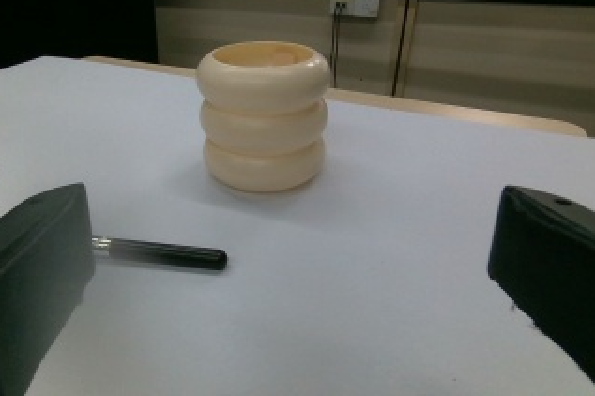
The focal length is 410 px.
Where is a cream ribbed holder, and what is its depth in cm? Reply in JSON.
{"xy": [263, 79], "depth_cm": 27.4}
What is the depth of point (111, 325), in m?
0.214
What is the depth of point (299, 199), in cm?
31.3
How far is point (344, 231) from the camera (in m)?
0.279
